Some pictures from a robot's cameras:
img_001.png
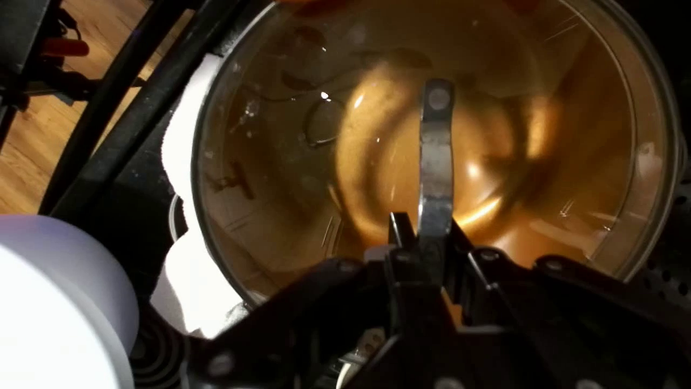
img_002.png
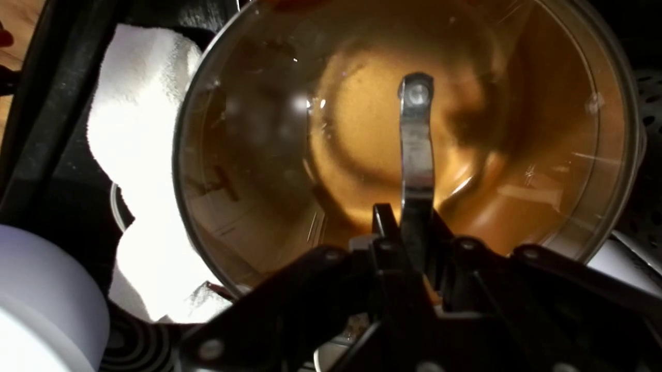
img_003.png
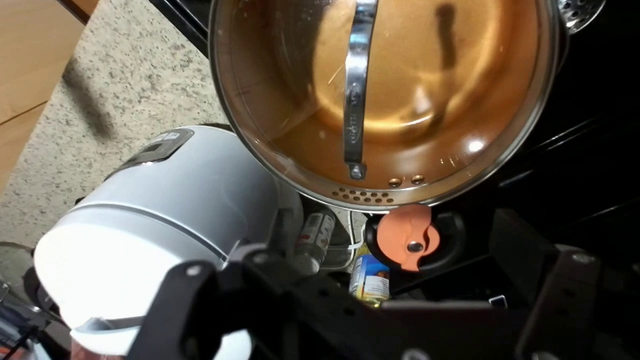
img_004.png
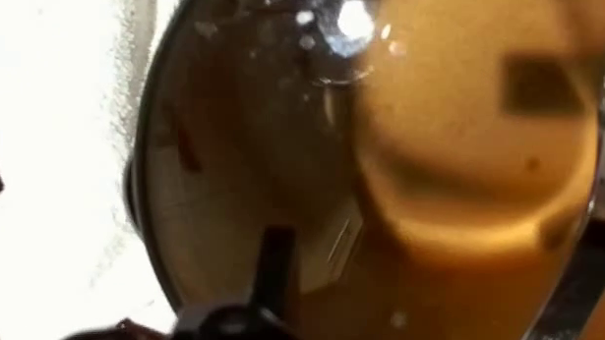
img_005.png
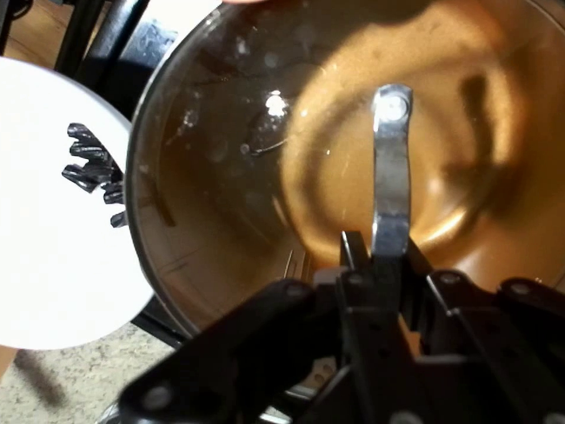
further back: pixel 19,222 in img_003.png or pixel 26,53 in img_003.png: pixel 26,53 in img_003.png
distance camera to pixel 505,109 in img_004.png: 12.8 inches
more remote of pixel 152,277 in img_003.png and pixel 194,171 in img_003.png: pixel 194,171 in img_003.png
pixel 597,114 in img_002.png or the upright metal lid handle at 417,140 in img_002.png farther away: pixel 597,114 in img_002.png
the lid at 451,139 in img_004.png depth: 13.2 inches
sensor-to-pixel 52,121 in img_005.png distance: 18.3 inches
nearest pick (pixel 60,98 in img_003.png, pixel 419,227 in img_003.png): pixel 419,227 in img_003.png
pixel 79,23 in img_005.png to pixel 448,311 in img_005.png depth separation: 15.9 inches
